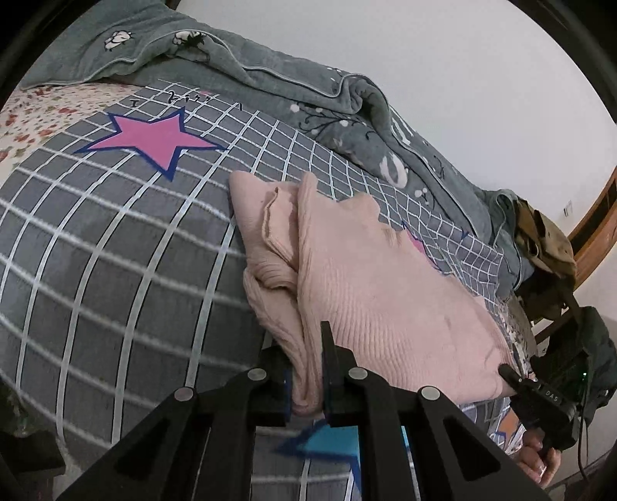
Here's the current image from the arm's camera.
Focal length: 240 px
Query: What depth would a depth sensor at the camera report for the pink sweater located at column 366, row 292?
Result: 162 mm
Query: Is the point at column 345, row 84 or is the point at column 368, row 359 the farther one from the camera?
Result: the point at column 345, row 84
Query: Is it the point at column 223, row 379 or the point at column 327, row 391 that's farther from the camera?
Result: the point at column 223, row 379
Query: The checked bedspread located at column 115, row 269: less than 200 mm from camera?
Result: yes
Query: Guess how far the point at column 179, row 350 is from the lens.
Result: 118 mm
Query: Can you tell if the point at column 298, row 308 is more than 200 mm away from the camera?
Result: no
